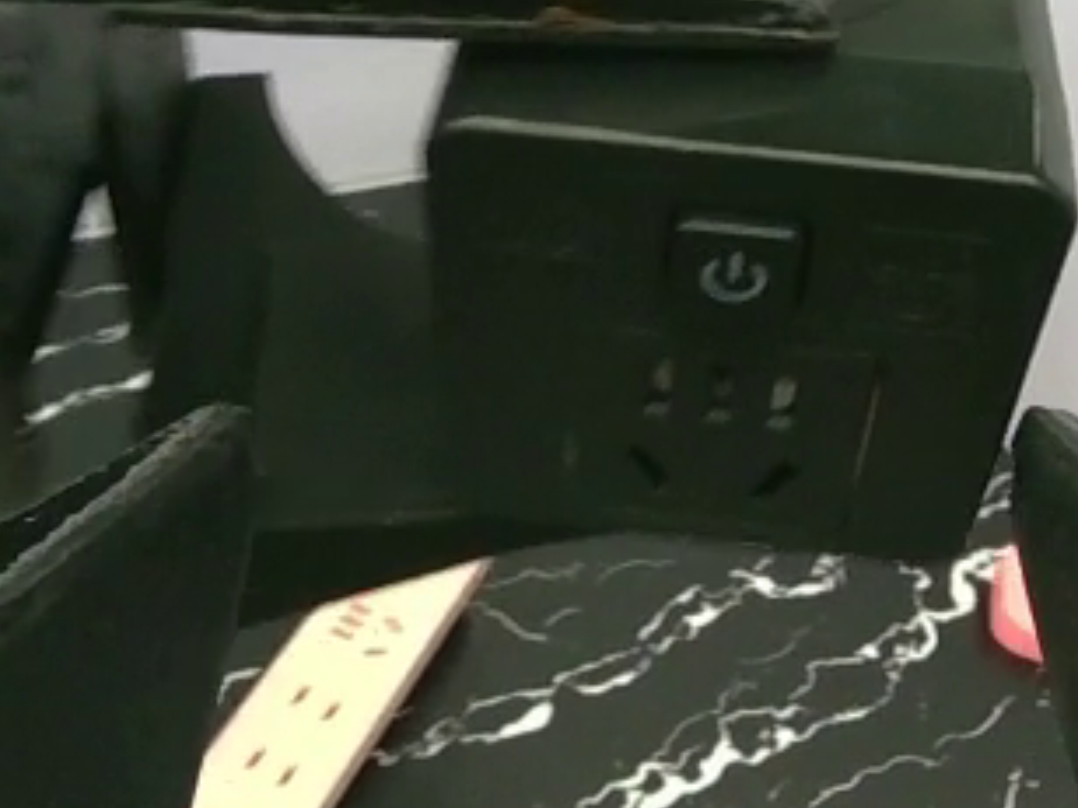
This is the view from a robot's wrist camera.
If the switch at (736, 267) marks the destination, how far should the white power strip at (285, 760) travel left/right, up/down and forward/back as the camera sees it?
132 millimeters to the right / 171 millimeters up / 349 millimeters back
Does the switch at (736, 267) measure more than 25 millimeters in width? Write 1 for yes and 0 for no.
0
